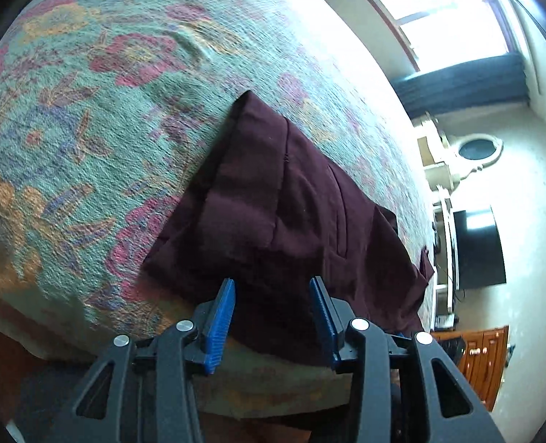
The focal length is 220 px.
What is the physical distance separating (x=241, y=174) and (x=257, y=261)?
5.2 cm

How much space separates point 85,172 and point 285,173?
12.3cm

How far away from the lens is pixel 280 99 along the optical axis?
210 mm

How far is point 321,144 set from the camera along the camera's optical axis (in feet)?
0.81

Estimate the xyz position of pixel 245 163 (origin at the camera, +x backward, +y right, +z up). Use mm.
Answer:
(-131, -17, 36)

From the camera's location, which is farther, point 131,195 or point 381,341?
point 131,195

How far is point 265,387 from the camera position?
5.23 inches

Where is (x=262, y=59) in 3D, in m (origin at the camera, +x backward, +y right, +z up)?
(-0.207, -0.012, 0.190)

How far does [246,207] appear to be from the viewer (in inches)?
4.84

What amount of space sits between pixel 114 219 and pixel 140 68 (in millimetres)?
111

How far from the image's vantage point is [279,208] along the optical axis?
0.14 meters

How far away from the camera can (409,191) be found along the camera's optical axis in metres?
0.59

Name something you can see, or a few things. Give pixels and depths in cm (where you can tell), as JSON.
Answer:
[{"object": "maroon pants", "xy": [305, 216], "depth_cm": 14.5}, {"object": "floral bedspread", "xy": [70, 136]}]

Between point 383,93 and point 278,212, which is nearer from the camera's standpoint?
point 278,212

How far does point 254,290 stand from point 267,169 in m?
0.07

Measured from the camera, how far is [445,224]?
63.10 inches

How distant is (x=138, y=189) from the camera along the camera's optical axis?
0.341 feet

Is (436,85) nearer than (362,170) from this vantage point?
No
